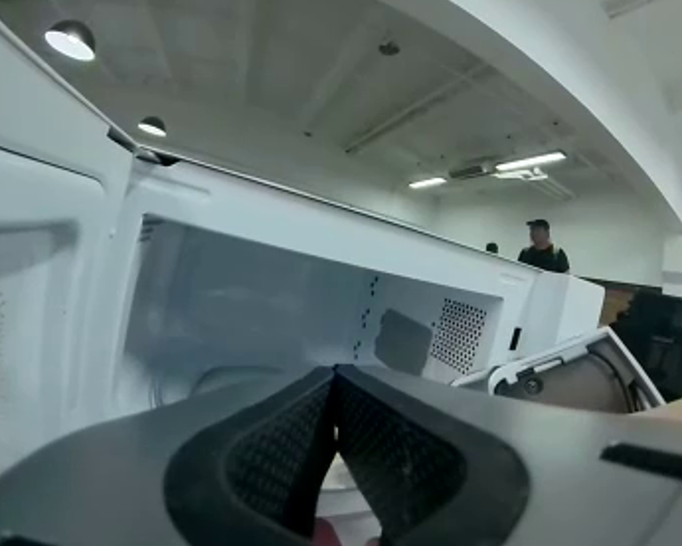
Can you tell how far the surface at (285,64) is from the camera? Reply in plain English. -> Seen from the camera, the surface at (285,64) lies at a depth of 3.55 m.
If you stretched a string from the surface at (384,186) straight to the surface at (169,14), how long would it be? Reply in plain English. -> The segment joining the surface at (384,186) and the surface at (169,14) has a length of 4.94 m.
Is the surface at (169,14) nearer to the camera than the surface at (325,177), or the other way round? Reply in plain English. -> Of the surface at (169,14) and the surface at (325,177), the one nearer the lens is the surface at (169,14).
